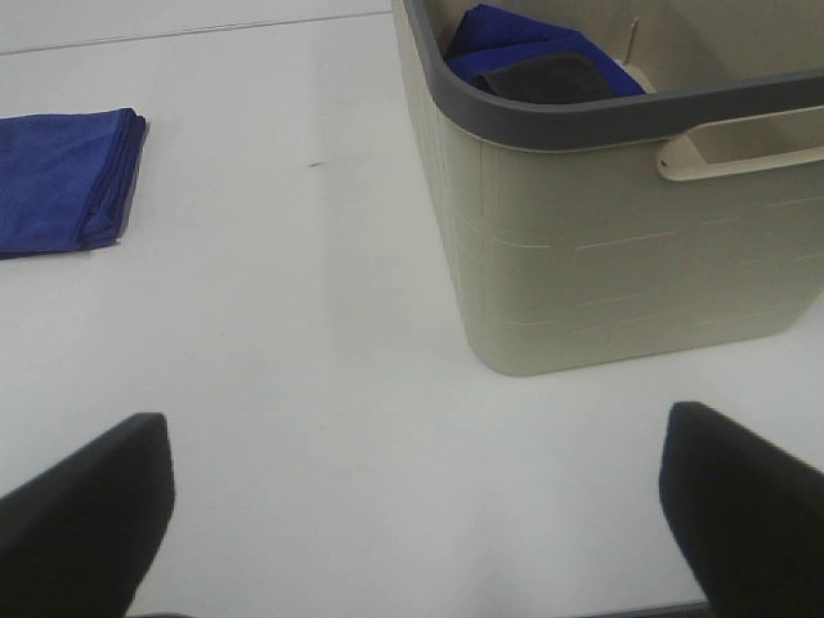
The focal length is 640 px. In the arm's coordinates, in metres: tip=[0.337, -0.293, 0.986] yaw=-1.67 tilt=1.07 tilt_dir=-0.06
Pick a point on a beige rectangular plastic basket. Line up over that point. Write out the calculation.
Beige rectangular plastic basket: at (604, 258)
Where the gripper would land: below the picture
Offset right in the picture ≈ 0.089 m
Offset up in the picture ≈ 0.157 m
Picture right, in the arm's axes = (cos(yaw), sin(yaw)) = (cos(-1.67), sin(-1.67)) = (-0.099, -0.995)
Picture up, in the arm's axes = (-sin(yaw), cos(yaw)) = (0.995, -0.099)
Move = offset right · picture right + offset up · picture up = 0.089 · (-0.099, -0.995) + 0.157 · (0.995, -0.099) = (0.147, -0.104) m
Goal = tip + move = (0.337, -0.293) + (0.147, -0.104) = (0.484, -0.397) m
Length of the move = √(0.147² + (-0.104)²) = 0.180 m
Already lined up (within 0.02 m)? 0.180 ≥ 0.02, so no
